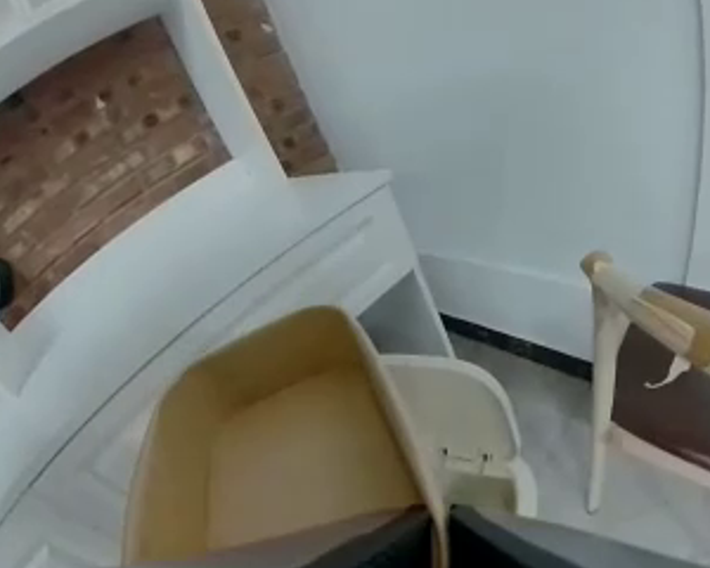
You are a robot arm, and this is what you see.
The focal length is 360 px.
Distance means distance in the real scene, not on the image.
The distance from the spot at pixel x=488, y=431 to the spot at pixel x=533, y=332 is 0.61 m.
The distance from the camera to the spot at pixel x=159, y=280 is 0.62 m.
The image puts the spot at pixel x=401, y=282 at a depth of 0.64 m.
Along the camera's viewing axis, the spot at pixel x=696, y=512 is 0.42 m out.
Of the spot at pixel x=533, y=332 and the spot at pixel x=488, y=431, the camera is closer to the spot at pixel x=488, y=431.
Looking through the camera, the spot at pixel x=696, y=545 is about 0.38 m away.
Relative to the camera, the spot at pixel x=143, y=356 sits at a depth of 0.39 m.
